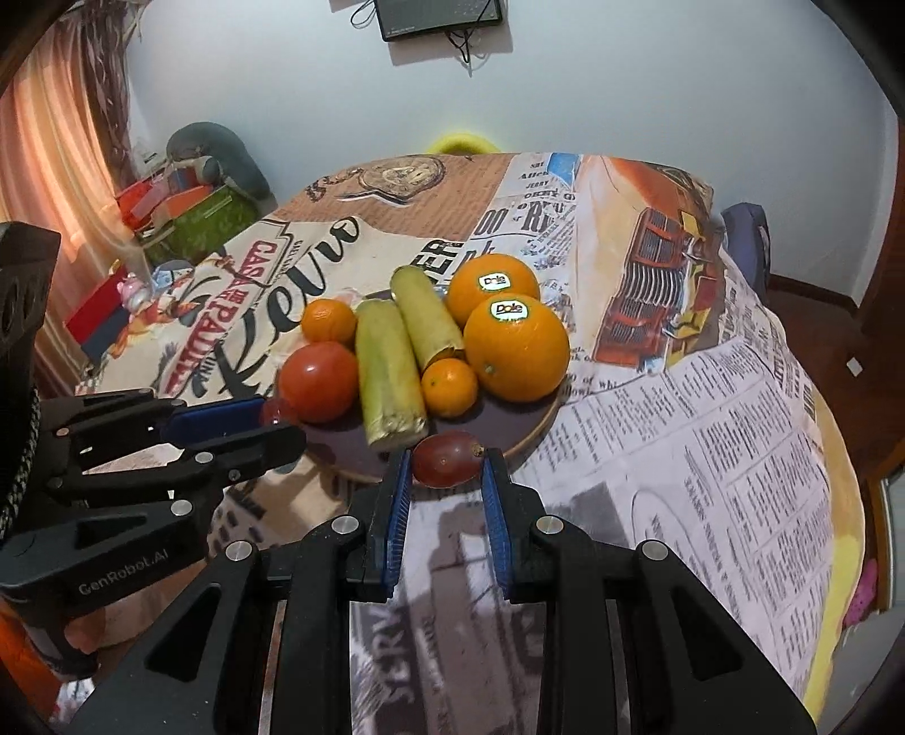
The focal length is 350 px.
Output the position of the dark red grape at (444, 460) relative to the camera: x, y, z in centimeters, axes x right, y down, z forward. (0.1, 2.7, 11.0)
